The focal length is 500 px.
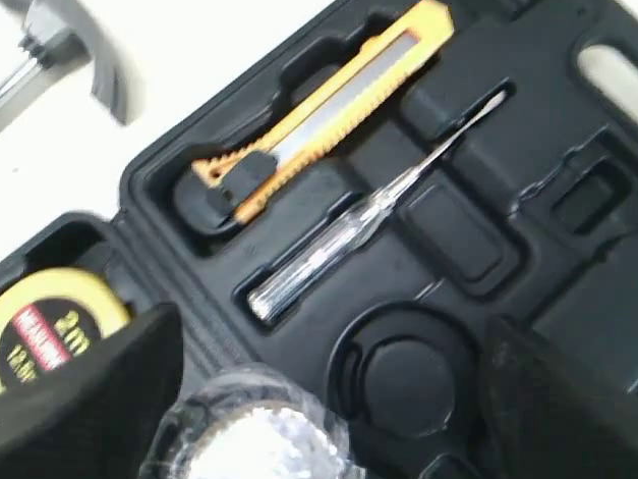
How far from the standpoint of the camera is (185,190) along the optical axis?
0.221m

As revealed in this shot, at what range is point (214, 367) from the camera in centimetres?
19.5

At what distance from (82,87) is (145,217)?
8.9 cm

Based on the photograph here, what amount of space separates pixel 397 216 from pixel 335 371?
71 millimetres

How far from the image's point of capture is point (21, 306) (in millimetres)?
193

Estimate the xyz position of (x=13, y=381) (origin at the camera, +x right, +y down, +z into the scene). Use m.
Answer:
(-0.110, 0.051, 0.186)

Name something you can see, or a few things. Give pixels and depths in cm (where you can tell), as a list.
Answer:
- small round tape roll [255,434]
- tester screwdriver [372,213]: 21.1 cm

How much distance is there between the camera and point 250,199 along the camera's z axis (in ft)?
0.712

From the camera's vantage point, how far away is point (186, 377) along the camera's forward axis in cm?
19.6

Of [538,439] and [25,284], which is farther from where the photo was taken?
[25,284]

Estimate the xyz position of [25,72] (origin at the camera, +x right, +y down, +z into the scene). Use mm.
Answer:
(-142, -81, 243)

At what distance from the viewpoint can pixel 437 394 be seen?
0.194 metres

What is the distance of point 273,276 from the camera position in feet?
0.675

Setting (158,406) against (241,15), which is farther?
(241,15)

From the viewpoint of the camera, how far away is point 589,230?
212 millimetres

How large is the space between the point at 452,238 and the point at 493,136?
0.155 feet

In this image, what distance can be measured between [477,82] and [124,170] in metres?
0.159

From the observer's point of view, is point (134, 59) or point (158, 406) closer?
point (158, 406)
